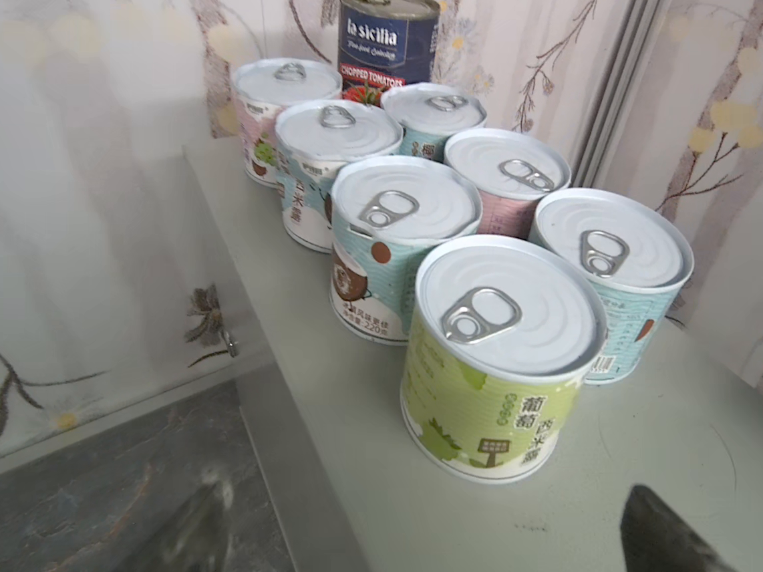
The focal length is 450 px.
How far ahead of the fingertips, along the approach axis, is the taller dark can at column 389, row 17? -> 0.271 m.
How far ahead of the fingertips, along the approach axis, is the short pink-labelled can at column 510, row 164? -> 0.191 m.
How far ahead of the fingertips, along the approach axis, is the green-labelled can at column 510, row 315? -> 0.078 m.
Relative to my gripper, is the taller dark can at column 389, row 17 on the left or the right? -> Left!
